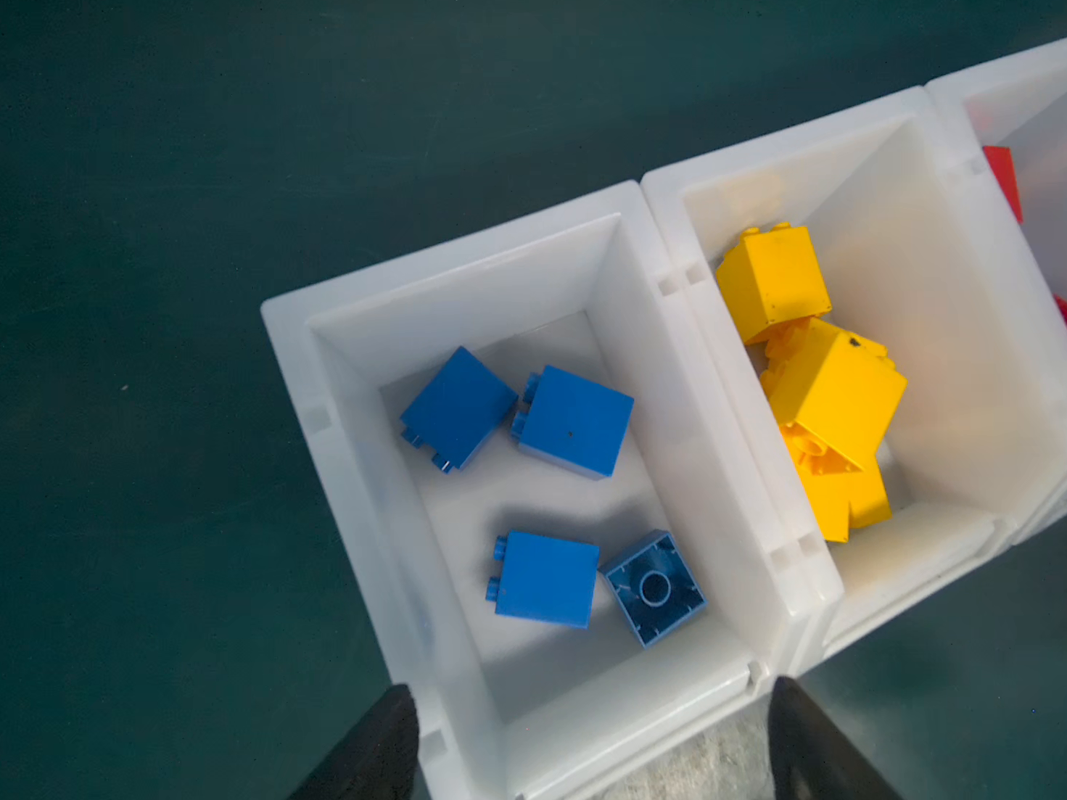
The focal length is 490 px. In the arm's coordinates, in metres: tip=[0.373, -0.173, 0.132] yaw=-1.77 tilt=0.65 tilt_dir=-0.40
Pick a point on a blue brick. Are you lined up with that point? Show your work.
Blue brick: at (466, 400)
Spot straight below the gripper: (548, 591)
Gap right in the picture ~ -0.035 m
Gap up in the picture ~ 0.072 m
Picture right, in the arm's axes = (cos(yaw), sin(yaw)) = (cos(-1.77), sin(-1.77)) = (-0.198, -0.980)
Picture up, in the arm's axes = (-sin(yaw), cos(yaw)) = (0.980, -0.198)
Move = gap right * picture right + gap up * picture up = -0.035 * (-0.198, -0.980) + 0.072 * (0.980, -0.198) = (0.077, 0.020) m
Goal = tip + move = (0.373, -0.173) + (0.077, 0.020) = (0.450, -0.153) m
Distance to move = sqrt(0.077**2 + 0.020**2) = 0.080 m
Lined up (within 0.02 m)? 0.080 >= 0.02, so no
